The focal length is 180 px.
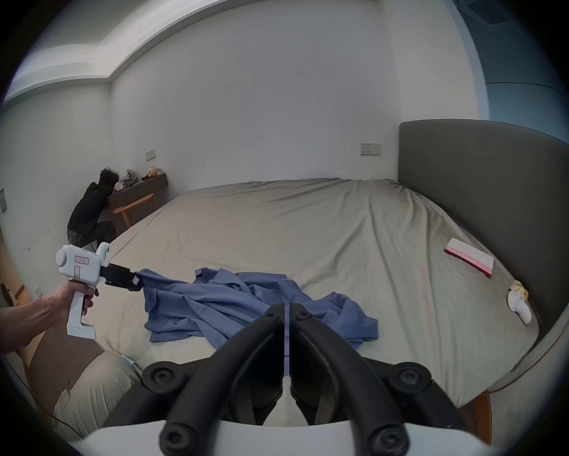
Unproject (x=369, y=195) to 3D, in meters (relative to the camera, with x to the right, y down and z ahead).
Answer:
(0.510, -0.197, 0.971)

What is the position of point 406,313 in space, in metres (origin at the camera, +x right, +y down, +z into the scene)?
(0.270, 0.189, 0.296)

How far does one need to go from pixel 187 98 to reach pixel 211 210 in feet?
3.924

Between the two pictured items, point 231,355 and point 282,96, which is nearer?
point 231,355

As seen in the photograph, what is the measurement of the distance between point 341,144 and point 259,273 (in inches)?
48.41

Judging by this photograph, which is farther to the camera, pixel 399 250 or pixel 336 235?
pixel 336 235

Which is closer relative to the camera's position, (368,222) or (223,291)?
(223,291)

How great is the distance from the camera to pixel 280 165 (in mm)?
1404

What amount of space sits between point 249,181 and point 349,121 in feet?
3.213

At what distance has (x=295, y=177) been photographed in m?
1.431

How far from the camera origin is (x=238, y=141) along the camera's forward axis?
1.347 m

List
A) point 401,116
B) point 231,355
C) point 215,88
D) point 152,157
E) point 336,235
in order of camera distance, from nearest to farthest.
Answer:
1. point 231,355
2. point 336,235
3. point 401,116
4. point 215,88
5. point 152,157

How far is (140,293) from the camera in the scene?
0.415 metres

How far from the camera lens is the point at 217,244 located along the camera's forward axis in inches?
25.19

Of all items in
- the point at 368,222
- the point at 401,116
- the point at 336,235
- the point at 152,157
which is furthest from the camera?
the point at 152,157

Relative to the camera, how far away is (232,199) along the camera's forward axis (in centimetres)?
113.7

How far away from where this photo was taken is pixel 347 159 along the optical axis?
4.257 ft

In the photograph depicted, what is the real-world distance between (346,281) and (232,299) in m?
0.278

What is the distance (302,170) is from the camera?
4.592ft

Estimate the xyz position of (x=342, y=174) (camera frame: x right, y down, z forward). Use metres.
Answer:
(0.482, -0.442, 1.362)

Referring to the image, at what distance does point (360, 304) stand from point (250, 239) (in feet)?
1.464

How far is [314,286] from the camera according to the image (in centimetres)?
41.8

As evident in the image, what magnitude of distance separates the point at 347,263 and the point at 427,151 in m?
0.921
